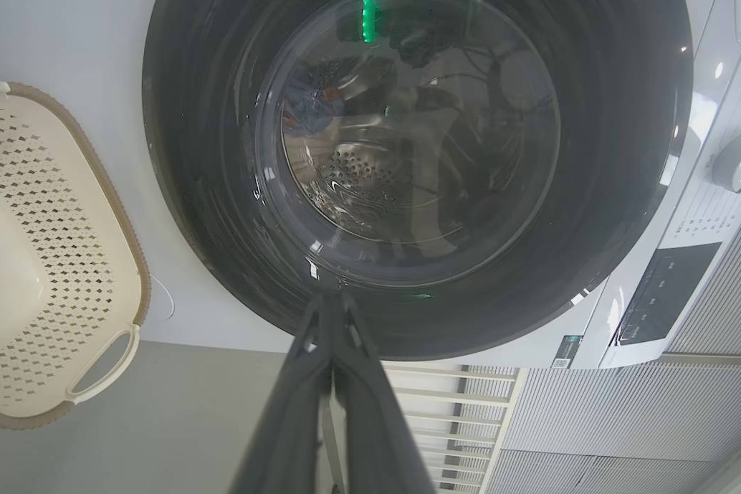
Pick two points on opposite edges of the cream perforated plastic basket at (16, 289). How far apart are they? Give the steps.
Physical span ≈ 29.4 cm
Opposite edges: (16, 84), (16, 427)
Apparent span = 427 − 84 = 343 px
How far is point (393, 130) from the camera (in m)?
0.346
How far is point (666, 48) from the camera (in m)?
0.231
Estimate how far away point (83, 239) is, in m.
0.420
